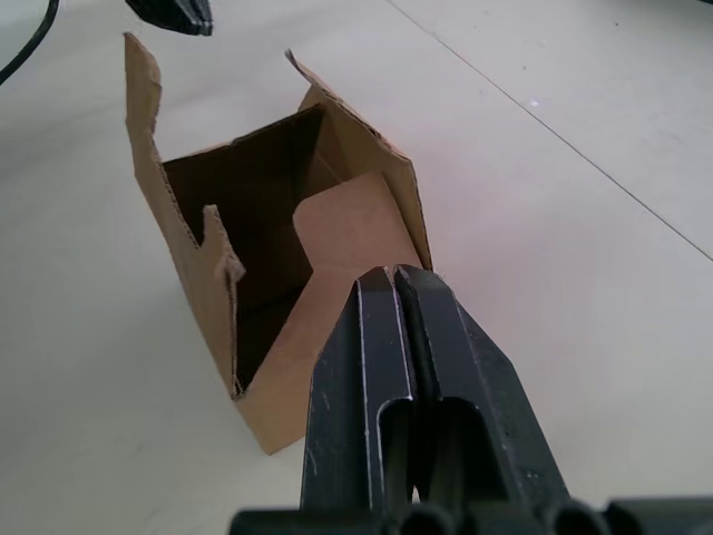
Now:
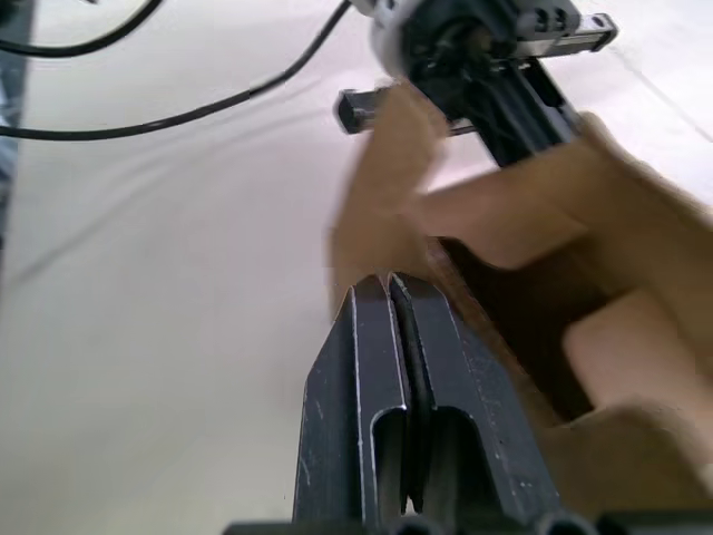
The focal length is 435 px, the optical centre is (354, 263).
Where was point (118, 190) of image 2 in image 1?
out of view
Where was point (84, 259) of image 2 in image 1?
out of view
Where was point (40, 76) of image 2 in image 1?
out of view
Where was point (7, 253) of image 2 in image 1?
out of view
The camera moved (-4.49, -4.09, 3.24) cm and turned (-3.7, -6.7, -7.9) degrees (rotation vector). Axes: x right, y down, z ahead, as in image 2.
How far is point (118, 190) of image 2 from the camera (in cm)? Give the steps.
Match in image 1: out of view, so can't triangulate
Depth ≈ 24.5 cm
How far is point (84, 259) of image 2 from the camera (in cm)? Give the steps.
Match in image 1: out of view, so can't triangulate
Depth ≈ 22.4 cm
